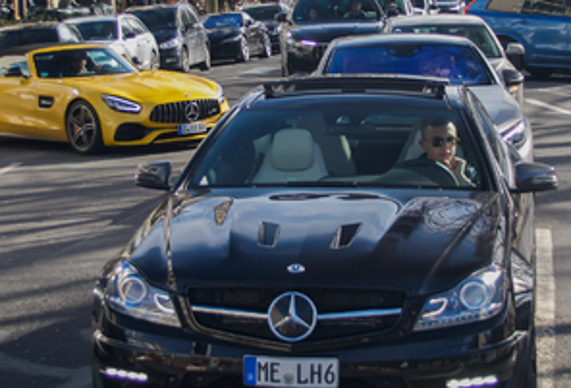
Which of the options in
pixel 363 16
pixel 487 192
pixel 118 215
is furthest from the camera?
pixel 363 16

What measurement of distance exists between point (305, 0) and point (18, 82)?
28.8 ft

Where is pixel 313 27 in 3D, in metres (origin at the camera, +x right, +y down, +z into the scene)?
(0.51, -3.01, 22.45)

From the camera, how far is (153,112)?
15.0 meters

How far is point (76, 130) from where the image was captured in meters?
15.4

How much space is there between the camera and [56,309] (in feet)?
24.3

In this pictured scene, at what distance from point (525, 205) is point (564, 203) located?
187 inches

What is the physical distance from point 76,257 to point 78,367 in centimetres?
278

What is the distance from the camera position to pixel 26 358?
252 inches

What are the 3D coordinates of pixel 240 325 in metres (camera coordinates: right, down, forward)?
(-0.17, 0.49, 4.64)

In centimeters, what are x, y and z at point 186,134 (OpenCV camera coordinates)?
(-120, -72, 1497)

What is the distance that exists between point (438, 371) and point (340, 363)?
364mm

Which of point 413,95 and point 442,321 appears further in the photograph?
point 413,95

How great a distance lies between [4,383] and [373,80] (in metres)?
2.45

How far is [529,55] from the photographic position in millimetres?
24543

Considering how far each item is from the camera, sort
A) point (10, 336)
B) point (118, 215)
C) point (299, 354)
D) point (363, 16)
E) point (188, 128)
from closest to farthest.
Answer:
1. point (299, 354)
2. point (10, 336)
3. point (118, 215)
4. point (188, 128)
5. point (363, 16)

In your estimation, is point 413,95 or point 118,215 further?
point 118,215

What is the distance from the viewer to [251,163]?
19.8 feet

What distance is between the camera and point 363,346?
4.54 metres

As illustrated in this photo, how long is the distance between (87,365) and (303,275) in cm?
197

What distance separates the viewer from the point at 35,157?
50.7 feet

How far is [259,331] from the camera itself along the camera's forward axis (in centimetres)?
461

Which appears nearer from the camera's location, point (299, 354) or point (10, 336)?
point (299, 354)
